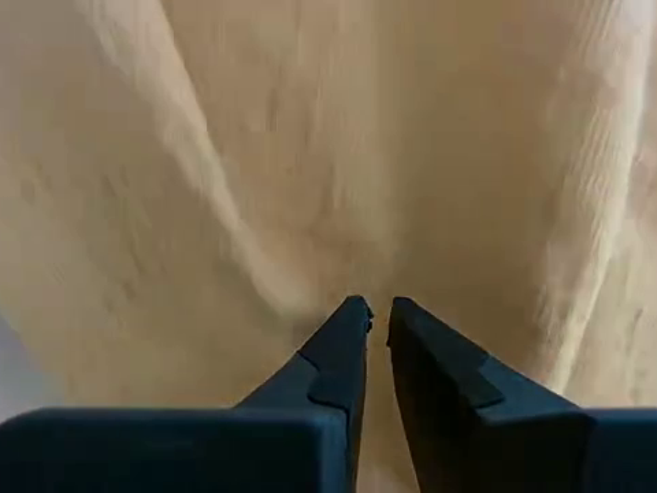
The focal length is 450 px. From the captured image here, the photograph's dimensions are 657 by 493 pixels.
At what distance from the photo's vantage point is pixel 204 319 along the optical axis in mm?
102

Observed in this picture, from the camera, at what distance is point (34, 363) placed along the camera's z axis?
0.336ft

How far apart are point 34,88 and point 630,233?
150 millimetres

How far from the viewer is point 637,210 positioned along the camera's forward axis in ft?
0.387

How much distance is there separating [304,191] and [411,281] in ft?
0.110

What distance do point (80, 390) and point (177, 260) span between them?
0.038 m

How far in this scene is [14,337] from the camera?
0.333 ft

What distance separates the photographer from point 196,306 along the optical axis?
0.101 m

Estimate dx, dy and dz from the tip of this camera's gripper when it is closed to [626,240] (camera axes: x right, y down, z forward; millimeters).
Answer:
(66, -21, 9)

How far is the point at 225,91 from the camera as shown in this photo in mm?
102

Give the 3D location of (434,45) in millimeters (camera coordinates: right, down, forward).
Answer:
(25, -47, 103)

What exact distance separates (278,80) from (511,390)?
0.080m

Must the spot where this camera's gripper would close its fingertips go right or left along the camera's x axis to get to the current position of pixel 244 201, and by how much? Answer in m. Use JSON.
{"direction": "left", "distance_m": 0.035}

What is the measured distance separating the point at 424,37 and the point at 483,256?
0.176ft

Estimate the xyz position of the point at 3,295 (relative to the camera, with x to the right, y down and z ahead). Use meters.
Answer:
(-0.071, 0.011, 0.099)

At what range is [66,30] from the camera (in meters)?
0.094

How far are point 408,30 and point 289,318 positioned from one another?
2.89 inches

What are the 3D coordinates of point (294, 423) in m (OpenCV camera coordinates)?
(-0.003, 0.014, 0.034)

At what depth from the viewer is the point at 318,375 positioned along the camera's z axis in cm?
6.7

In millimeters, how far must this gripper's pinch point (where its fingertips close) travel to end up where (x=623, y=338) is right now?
67

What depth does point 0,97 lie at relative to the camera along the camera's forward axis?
0.317 ft
